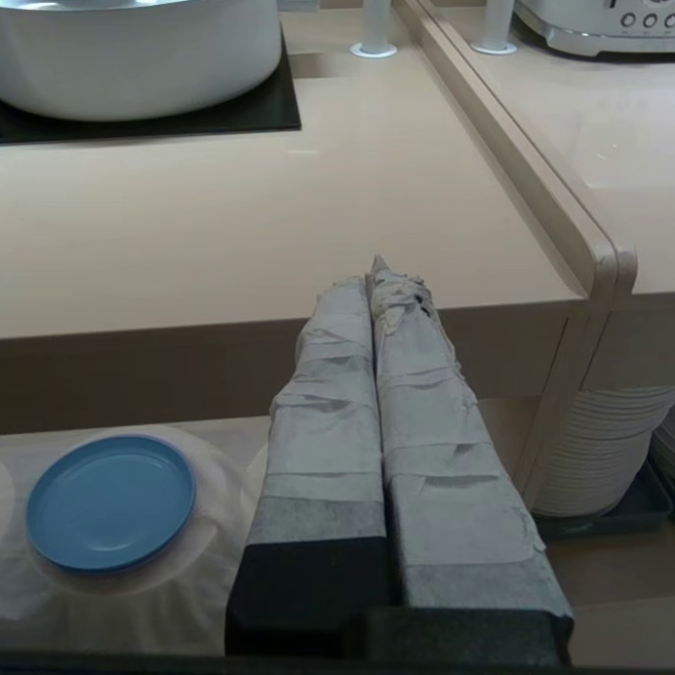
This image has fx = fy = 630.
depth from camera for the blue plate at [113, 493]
about 0.751 m
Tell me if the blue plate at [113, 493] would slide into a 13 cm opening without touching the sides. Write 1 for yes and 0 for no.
0
